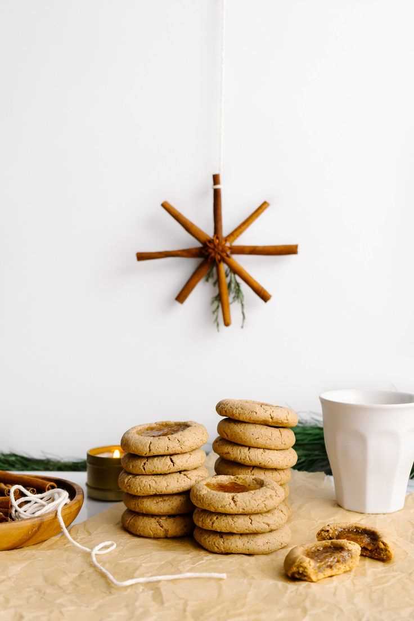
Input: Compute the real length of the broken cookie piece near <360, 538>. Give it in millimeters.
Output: It comes to about 54 millimeters.
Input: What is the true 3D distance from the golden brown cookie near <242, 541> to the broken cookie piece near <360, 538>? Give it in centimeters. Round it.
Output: I get 9 centimeters.
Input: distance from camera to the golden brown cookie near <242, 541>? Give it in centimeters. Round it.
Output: Around 69 centimeters.
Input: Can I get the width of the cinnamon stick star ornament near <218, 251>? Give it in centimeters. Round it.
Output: About 14 centimeters, judging by the image.
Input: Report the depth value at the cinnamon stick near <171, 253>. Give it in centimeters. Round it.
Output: 93 centimeters or so.
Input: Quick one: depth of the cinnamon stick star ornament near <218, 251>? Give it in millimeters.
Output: Depth: 926 millimeters.
